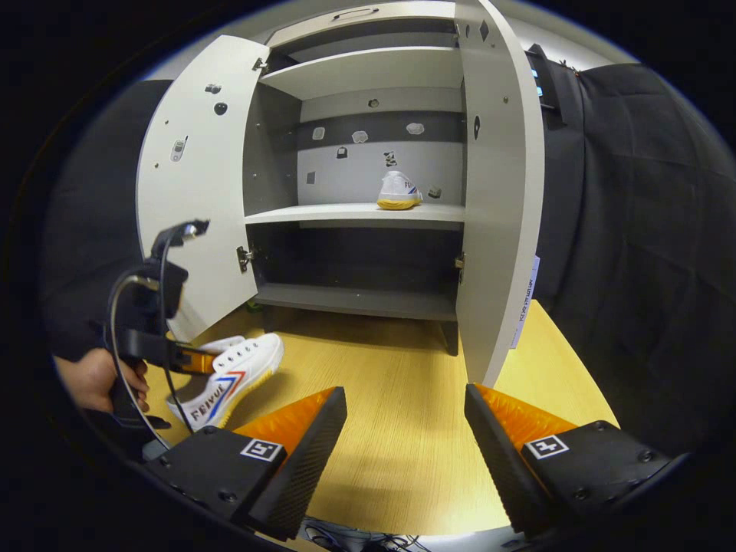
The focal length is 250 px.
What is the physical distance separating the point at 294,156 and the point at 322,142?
98mm

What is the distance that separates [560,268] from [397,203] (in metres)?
0.872

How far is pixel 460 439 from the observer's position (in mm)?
274

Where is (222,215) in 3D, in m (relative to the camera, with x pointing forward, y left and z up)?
(0.420, 0.302, 0.140)

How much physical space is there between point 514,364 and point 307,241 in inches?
28.52

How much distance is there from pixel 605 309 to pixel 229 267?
47.39 inches

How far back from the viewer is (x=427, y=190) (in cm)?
62.3

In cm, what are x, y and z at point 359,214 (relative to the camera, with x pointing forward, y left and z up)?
(41.0, 1.6, 12.1)

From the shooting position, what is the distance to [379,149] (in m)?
0.609

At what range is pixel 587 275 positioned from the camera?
679 millimetres

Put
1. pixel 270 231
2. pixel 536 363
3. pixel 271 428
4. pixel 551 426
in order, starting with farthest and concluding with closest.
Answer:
pixel 270 231
pixel 536 363
pixel 271 428
pixel 551 426

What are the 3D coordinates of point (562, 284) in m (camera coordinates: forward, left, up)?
(0.823, -0.847, -0.038)

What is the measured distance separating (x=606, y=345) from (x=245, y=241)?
4.110ft

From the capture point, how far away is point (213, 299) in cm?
41.4

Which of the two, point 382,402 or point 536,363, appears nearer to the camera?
point 382,402

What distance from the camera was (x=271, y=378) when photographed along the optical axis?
1.425 feet

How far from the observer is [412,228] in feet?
2.268

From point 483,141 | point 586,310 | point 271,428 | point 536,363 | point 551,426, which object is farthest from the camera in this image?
point 586,310

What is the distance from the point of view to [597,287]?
628 millimetres

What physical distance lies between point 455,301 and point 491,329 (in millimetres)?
266

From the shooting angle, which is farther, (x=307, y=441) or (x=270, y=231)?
(x=270, y=231)

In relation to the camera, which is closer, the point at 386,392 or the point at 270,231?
the point at 386,392

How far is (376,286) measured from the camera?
56.9 centimetres
